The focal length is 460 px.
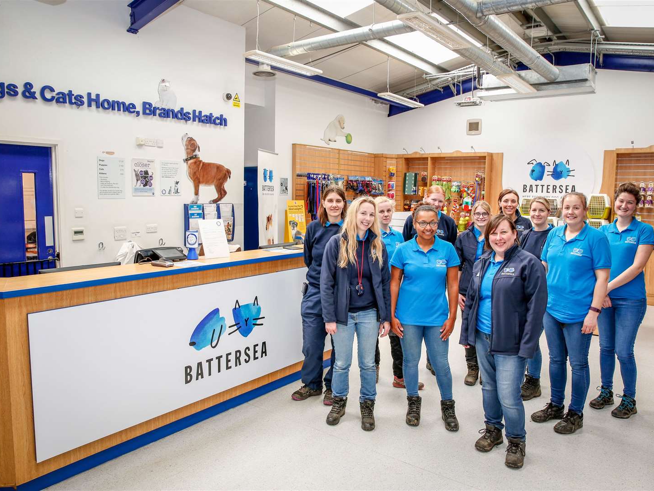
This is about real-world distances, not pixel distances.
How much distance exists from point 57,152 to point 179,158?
4.92 feet

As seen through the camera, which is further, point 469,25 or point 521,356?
point 469,25

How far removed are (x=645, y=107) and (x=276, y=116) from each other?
6.10 meters

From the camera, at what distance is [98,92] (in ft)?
16.9

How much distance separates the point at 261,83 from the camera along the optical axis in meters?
8.07

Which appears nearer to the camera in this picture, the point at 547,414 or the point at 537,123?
the point at 547,414

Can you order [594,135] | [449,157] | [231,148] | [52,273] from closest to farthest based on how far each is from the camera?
[52,273] < [231,148] < [594,135] < [449,157]

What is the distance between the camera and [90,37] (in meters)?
5.03

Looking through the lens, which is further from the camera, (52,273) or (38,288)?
(52,273)

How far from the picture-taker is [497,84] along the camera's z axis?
303 inches

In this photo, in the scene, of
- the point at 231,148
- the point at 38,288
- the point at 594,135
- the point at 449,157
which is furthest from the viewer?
the point at 449,157

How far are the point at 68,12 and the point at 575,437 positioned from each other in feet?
19.7

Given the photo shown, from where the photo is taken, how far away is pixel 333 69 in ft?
27.3

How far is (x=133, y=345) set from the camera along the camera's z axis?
111 inches

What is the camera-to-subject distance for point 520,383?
2.69 metres

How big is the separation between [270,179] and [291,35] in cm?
217

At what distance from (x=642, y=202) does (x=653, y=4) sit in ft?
10.4

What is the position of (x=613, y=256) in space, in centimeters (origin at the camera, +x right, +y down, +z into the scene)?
(221, 8, 357)

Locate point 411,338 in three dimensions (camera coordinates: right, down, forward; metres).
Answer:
(0.57, 0.63, 3.13)

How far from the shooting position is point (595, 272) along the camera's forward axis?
3.07 meters

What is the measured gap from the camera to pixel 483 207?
3.87 meters

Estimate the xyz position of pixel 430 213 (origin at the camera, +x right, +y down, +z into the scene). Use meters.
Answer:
(0.67, -0.21, 3.02)

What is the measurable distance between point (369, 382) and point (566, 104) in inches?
288
